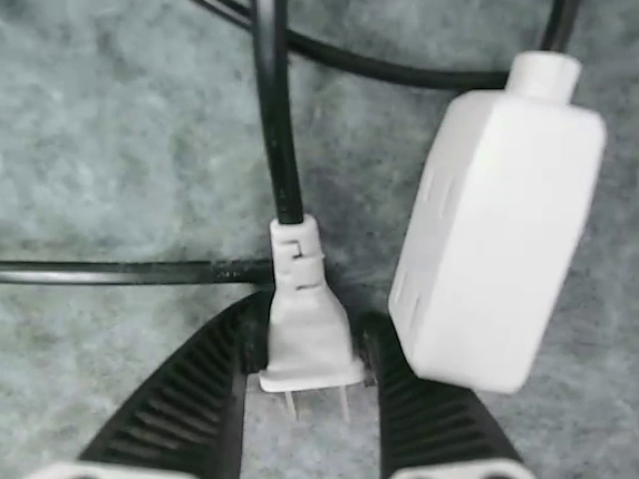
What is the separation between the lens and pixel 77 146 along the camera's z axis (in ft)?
0.346

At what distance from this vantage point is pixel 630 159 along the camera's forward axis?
0.099m

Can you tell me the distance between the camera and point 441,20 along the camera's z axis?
0.302 ft

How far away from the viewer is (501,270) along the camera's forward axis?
0.268ft

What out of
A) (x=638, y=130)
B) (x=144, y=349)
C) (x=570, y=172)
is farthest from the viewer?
(x=144, y=349)

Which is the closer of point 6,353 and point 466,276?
point 466,276

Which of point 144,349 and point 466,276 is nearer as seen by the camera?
point 466,276

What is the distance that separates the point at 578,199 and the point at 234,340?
0.235 feet

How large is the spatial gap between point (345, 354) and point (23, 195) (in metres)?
0.077

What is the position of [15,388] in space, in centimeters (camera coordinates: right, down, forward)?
(-7.7, 3.8, 13.2)

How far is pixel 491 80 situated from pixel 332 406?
8.5cm

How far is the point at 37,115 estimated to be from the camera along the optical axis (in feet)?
0.339

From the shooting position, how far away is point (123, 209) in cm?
11.0

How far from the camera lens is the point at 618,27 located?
0.090 metres

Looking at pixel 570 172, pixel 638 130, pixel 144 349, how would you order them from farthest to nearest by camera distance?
pixel 144 349 → pixel 638 130 → pixel 570 172

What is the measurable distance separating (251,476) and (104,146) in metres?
0.094

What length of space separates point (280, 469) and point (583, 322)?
0.087 meters

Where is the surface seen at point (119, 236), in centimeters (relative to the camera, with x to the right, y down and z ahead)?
(-4.4, -0.1, 11.3)

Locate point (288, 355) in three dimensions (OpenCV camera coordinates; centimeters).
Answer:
(-0.7, 2.5, 11.0)

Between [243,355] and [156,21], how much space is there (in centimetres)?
6.8

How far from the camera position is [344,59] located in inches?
3.64

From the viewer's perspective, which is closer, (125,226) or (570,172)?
(570,172)

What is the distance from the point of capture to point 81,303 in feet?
0.395
